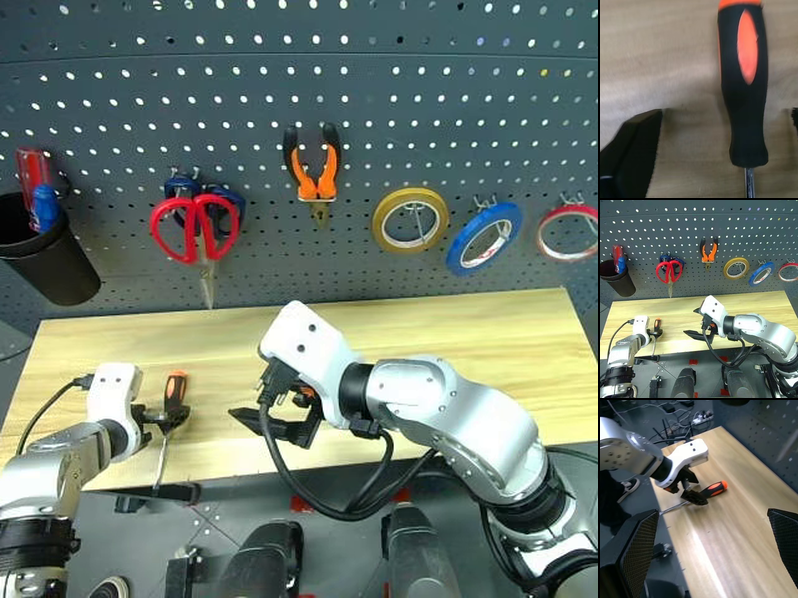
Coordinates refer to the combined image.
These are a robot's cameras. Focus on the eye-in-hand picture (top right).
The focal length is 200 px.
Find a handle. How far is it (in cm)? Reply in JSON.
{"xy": [745, 75], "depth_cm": 9.2}
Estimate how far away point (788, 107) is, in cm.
11.2
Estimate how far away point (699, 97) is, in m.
0.110
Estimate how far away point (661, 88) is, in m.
0.111
